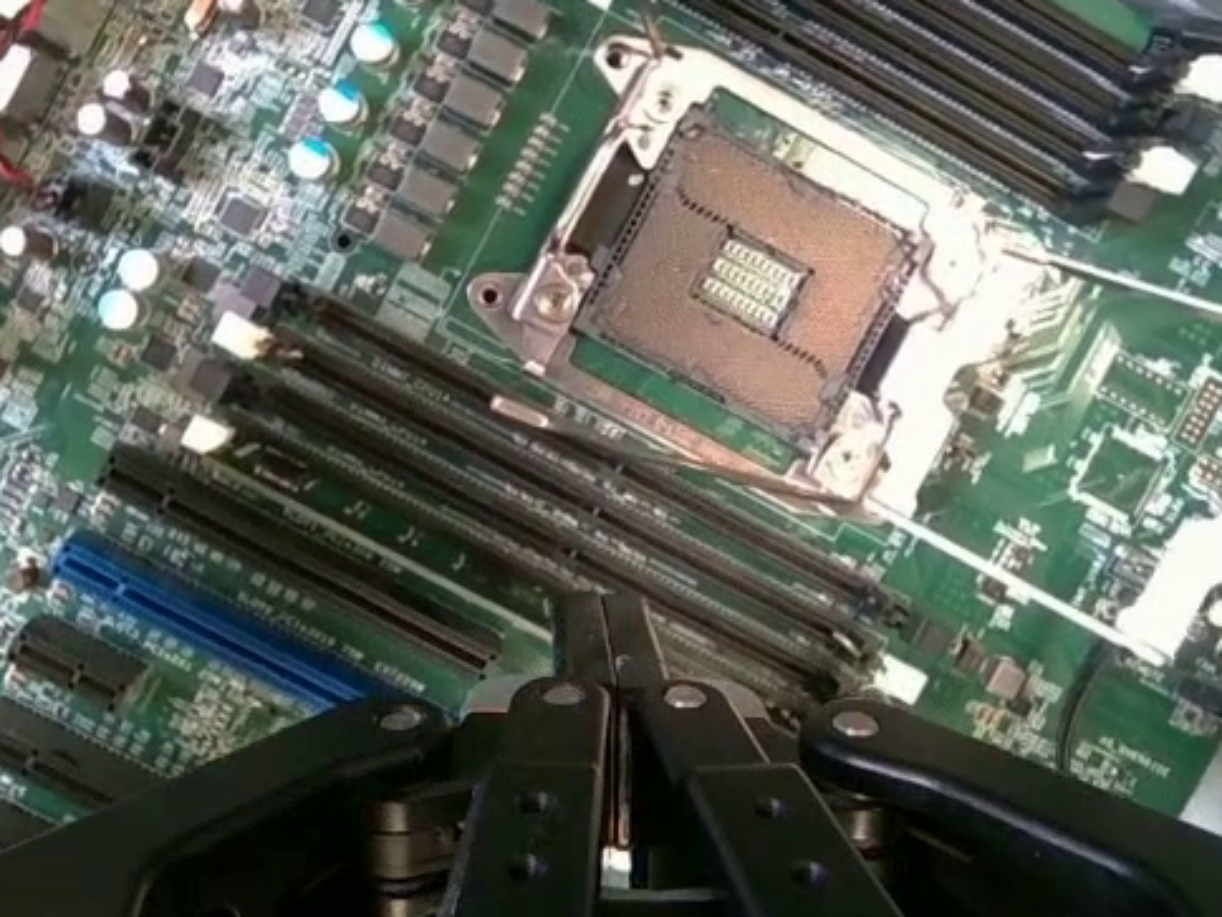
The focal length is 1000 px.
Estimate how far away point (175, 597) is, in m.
0.201
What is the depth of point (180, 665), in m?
0.212
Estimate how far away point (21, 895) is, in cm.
7.5
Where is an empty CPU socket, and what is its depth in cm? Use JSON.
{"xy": [746, 271], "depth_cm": 21.0}
